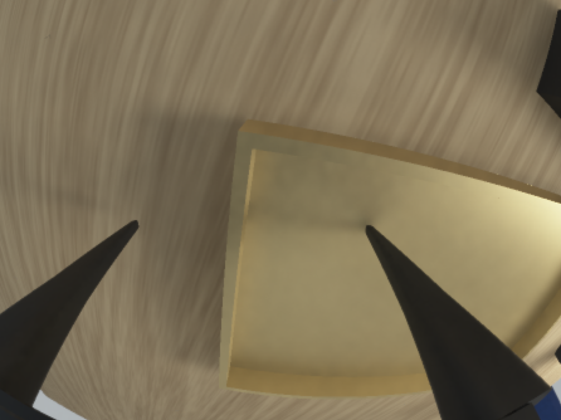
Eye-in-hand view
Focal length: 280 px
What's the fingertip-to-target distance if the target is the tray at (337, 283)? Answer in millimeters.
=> ~53 mm
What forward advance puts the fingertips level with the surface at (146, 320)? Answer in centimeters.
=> ~1.2 cm
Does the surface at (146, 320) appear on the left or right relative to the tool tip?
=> left
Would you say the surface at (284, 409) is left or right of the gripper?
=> right
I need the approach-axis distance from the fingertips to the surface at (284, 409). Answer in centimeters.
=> ~1.1 cm
